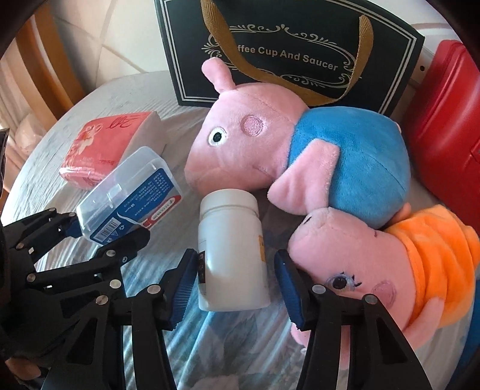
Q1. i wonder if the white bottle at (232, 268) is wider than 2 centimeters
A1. yes

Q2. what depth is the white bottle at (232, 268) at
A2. I'd say 9.4 centimeters.

